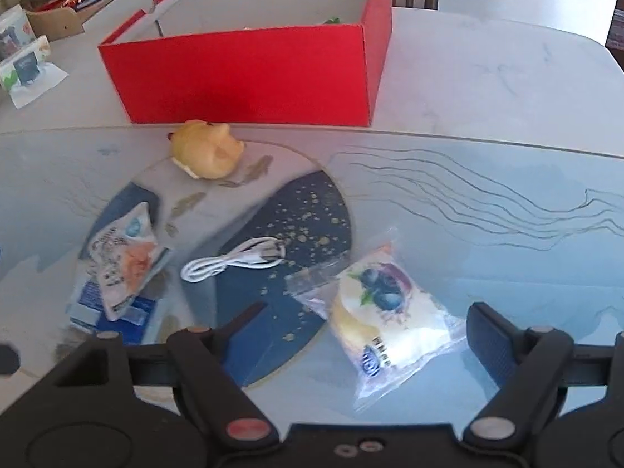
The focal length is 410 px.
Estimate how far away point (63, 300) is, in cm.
25.1
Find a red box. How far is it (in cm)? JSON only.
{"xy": [248, 78], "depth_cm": 32.5}
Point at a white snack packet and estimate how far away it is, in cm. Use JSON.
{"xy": [123, 264], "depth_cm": 24.9}
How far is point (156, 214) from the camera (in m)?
0.303
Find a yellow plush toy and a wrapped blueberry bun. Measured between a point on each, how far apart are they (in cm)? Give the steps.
Yellow plush toy: pixel (207, 153), depth ≈ 29.4 cm
Wrapped blueberry bun: pixel (390, 315), depth ≈ 19.9 cm
Gap across the image ≈ 16.3 cm
Depth gap = 29.4 - 19.9 = 9.5 cm
Distance = √(gap across the image² + depth gap²) = √(16.3² + 9.5²) = 18.9 cm
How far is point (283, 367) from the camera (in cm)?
23.3
